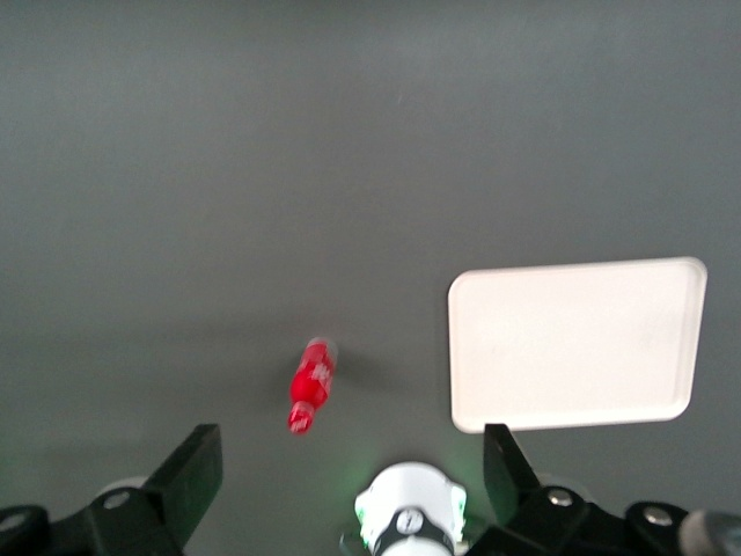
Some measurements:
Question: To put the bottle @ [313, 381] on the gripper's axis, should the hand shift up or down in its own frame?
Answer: Down.

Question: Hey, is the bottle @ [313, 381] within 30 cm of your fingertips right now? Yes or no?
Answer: No.

